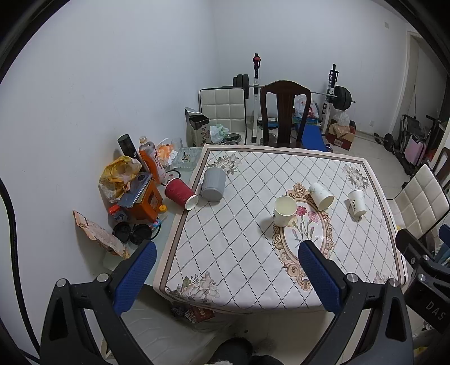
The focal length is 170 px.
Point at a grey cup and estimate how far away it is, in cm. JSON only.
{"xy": [213, 184], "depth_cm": 61.4}
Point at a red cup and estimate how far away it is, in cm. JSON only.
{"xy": [181, 193], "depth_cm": 60.9}
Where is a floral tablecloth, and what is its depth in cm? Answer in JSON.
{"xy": [239, 252], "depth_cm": 51.4}
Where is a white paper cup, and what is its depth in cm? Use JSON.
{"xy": [284, 210], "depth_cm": 50.3}
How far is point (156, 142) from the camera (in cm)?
89.1
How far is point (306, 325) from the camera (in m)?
0.792
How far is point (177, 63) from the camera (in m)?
0.928
